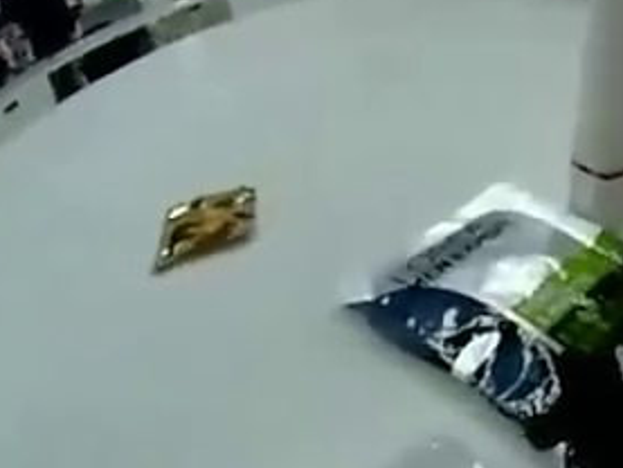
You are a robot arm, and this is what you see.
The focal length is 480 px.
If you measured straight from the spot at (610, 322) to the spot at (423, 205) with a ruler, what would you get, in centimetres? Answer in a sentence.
In the real scene, the spot at (610, 322) and the spot at (423, 205) are separated by 11.8 cm, point to point.
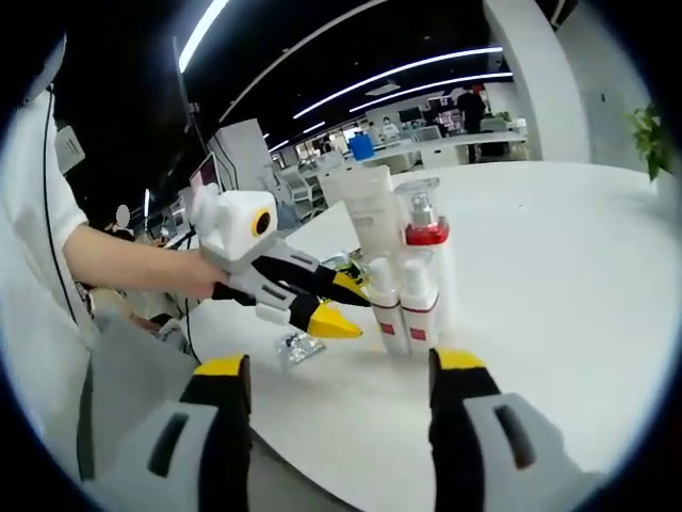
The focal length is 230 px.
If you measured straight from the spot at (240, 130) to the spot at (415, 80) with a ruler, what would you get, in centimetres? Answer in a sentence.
In the real scene, the spot at (240, 130) and the spot at (415, 80) are separated by 429.2 cm, point to point.
